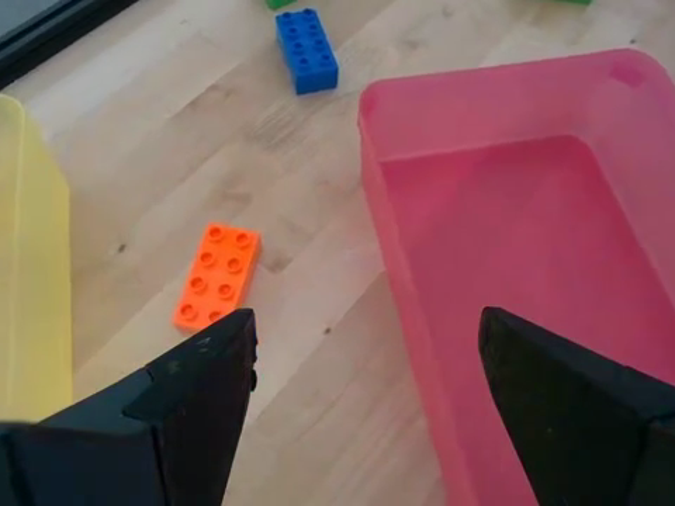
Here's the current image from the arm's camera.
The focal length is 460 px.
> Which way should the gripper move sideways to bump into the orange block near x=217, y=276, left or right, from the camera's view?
left
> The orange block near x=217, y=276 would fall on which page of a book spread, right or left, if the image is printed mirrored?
right
